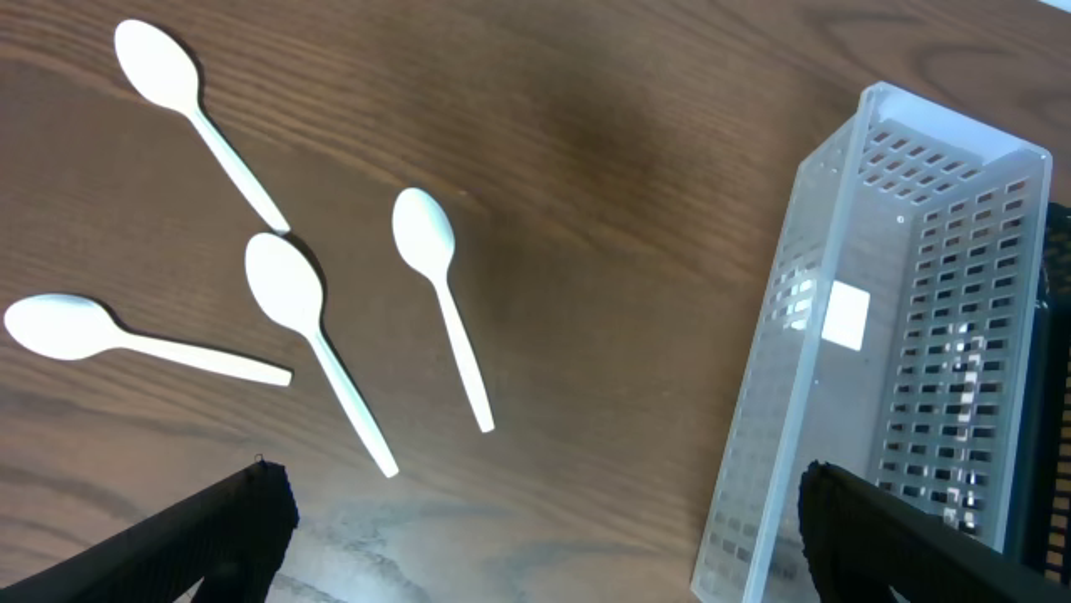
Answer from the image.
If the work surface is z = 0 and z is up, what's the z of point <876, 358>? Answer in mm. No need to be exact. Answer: 0 millimeters.
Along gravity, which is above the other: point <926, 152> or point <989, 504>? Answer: Point <989, 504>.
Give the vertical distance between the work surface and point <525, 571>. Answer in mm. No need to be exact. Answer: 0 millimeters.
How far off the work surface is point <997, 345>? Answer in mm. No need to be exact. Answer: 82 millimeters.
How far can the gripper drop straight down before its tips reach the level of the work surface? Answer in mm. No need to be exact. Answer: 257 millimeters.
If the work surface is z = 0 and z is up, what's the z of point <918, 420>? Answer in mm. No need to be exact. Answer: 36 millimeters.
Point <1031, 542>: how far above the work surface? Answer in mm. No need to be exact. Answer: 16 millimeters.
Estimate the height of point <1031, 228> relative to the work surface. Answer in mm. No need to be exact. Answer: 94 millimeters.
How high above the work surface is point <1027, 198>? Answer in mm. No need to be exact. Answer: 89 millimeters.
